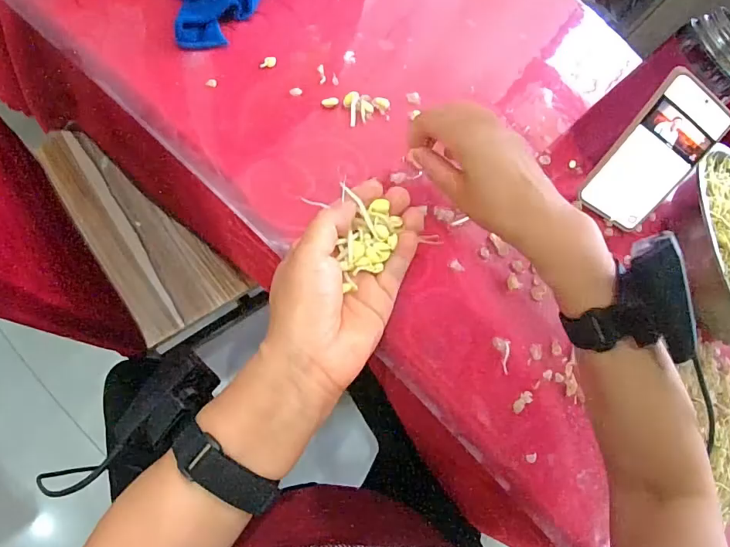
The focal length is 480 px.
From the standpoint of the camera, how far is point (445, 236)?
359 mm

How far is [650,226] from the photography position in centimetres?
43.6

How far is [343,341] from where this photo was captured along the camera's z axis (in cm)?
26.1

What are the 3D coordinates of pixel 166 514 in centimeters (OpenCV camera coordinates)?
(-10.5, 12.8, 21.5)

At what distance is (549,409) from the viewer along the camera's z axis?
33.7cm

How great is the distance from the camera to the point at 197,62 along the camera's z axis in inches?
13.90

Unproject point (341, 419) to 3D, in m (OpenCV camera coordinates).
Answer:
(-0.047, 0.314, 0.991)

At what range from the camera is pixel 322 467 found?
967 millimetres

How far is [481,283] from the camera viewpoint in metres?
0.35

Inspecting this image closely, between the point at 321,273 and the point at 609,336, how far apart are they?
0.18 meters

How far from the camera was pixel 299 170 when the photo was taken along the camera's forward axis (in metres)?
0.34

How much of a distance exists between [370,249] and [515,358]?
0.14 meters

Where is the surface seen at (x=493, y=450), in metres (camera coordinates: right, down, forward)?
(0.096, 0.124, 0.319)

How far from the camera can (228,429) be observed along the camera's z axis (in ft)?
0.78
